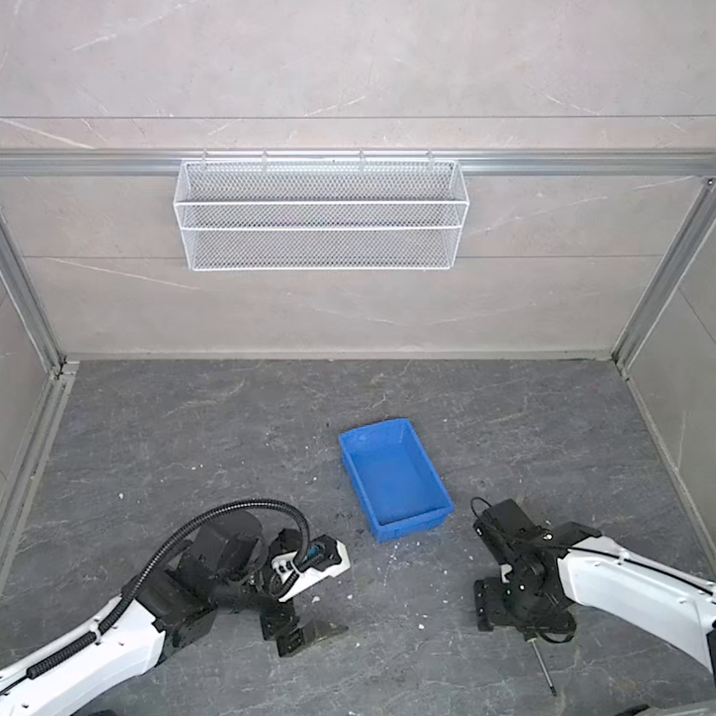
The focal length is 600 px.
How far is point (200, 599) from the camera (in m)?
0.633
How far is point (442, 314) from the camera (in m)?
1.195
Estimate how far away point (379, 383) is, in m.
1.195
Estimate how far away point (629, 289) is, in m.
1.153
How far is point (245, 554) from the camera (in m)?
0.647
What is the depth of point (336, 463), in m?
1.067
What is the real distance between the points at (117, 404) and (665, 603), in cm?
95.2
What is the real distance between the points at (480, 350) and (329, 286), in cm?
37.0
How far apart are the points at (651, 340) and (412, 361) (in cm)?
48.1
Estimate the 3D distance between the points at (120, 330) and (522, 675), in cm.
95.2
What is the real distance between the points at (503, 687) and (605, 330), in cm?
76.6
